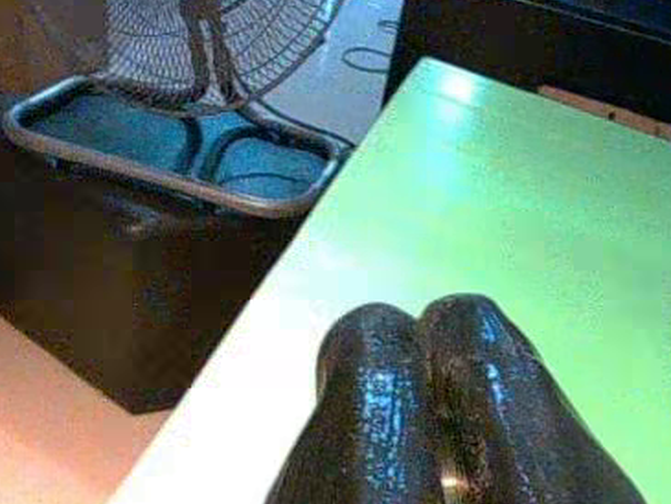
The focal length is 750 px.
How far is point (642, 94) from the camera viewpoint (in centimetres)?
89.8

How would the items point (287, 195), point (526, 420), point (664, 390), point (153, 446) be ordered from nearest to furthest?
1. point (526, 420)
2. point (153, 446)
3. point (664, 390)
4. point (287, 195)

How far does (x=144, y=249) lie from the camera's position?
0.81 meters

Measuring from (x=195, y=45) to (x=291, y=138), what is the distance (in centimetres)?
16.3

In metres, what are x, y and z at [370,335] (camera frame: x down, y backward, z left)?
(0.009, -0.081, -0.004)

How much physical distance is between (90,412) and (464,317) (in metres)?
0.93

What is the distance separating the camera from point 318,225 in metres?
0.42

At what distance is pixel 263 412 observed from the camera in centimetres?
30.4

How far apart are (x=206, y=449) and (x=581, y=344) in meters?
0.20

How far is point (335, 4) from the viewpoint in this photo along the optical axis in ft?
2.46

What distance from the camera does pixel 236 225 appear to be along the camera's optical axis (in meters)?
0.82

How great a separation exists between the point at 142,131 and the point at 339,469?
35.65 inches

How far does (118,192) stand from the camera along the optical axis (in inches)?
32.70

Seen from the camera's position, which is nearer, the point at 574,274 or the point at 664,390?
the point at 664,390

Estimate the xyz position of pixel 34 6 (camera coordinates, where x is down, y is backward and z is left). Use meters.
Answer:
(-0.272, -0.859, 0.335)

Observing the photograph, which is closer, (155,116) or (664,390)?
(664,390)

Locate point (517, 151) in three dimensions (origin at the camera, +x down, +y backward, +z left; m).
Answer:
(-0.072, -0.539, -0.132)

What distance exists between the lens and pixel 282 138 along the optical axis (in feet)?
3.12

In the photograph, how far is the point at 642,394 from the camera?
356 millimetres

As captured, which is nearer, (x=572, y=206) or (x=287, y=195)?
(x=572, y=206)

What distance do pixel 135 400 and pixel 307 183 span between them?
0.35 m

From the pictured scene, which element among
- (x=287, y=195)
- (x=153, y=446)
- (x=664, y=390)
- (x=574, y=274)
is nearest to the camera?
(x=153, y=446)

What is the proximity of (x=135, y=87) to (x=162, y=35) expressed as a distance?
8.3 cm
